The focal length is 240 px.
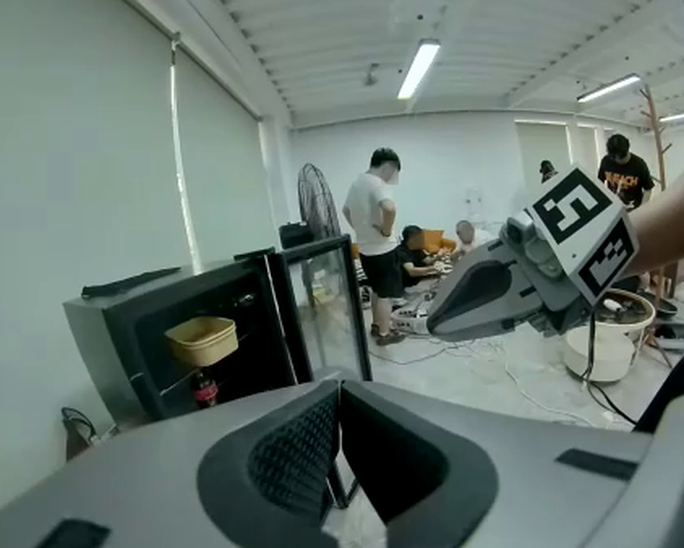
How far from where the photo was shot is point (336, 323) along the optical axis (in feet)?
2.862

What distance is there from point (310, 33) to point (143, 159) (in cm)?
208.8

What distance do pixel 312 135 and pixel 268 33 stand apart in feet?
6.945

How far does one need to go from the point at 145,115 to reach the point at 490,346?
2.815 meters

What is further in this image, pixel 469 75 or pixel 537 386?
pixel 469 75

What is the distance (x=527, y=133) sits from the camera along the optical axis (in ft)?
10.991

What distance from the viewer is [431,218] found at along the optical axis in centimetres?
376.9

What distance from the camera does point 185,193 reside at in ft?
4.628

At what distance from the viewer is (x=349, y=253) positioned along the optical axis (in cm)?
89.5

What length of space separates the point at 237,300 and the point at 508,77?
447.9 cm

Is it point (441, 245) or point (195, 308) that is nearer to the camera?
point (195, 308)

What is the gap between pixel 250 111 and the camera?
103.54 inches

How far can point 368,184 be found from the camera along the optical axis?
1.680 m

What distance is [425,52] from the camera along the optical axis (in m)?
1.775

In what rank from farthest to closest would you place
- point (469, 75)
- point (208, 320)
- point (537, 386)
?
1. point (469, 75)
2. point (537, 386)
3. point (208, 320)

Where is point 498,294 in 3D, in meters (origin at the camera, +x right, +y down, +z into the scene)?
(0.147, 0.021, 0.209)

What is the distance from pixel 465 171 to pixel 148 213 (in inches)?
165.52

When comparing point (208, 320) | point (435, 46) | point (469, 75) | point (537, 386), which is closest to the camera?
point (208, 320)

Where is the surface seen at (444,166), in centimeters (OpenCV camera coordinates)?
(169.3, -174.4, 361.4)

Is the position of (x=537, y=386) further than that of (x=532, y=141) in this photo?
No

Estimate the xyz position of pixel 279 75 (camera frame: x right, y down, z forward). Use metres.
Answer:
(-0.787, -2.521, 2.499)

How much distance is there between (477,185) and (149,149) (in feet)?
13.969

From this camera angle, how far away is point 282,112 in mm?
3349
